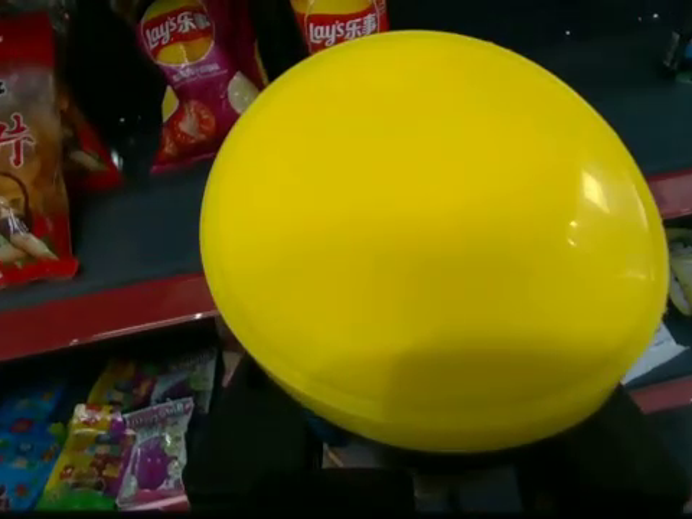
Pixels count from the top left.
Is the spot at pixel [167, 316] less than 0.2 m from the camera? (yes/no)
no
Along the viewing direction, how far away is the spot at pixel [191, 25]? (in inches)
approximately 18.8 in
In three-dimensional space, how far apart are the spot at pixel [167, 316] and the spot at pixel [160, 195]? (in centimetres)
approximately 15.8 cm
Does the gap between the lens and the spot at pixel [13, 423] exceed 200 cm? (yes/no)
no
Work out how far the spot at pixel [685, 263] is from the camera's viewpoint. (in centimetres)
approximately 80.0 cm
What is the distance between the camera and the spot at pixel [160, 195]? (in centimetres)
approximately 49.4 cm
